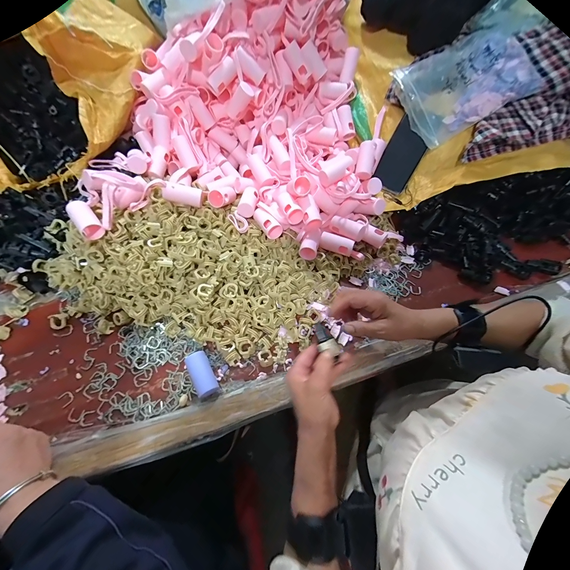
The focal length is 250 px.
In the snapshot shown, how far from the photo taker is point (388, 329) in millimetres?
320

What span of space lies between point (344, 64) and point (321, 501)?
75.9cm

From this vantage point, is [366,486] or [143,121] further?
[143,121]

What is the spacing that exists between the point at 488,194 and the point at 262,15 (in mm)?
553

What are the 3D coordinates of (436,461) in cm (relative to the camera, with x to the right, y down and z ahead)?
(12.8, 14.8, 21.0)

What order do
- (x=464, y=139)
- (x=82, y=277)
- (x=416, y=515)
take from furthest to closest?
(x=464, y=139), (x=82, y=277), (x=416, y=515)

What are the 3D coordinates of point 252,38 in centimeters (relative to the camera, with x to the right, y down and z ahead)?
(-6.3, -48.2, 48.8)

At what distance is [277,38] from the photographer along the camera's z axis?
0.51 meters

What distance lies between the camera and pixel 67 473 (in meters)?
0.31

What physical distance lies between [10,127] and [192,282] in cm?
51.9

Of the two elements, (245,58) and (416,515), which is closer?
(416,515)

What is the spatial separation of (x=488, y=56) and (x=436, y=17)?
4.77 inches

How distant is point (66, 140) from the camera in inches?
19.61

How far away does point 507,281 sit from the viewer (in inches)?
18.73

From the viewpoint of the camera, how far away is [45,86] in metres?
0.53

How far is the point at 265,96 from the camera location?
51.1 centimetres

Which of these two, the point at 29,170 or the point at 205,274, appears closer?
the point at 205,274

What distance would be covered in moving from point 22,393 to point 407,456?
1.708 ft

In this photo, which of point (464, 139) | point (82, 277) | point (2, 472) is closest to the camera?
point (2, 472)

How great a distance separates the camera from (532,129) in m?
0.45

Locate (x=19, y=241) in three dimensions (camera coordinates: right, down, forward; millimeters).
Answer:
(-448, -73, 420)

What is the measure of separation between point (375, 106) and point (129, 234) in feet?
1.83

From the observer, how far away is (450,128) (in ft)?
1.54
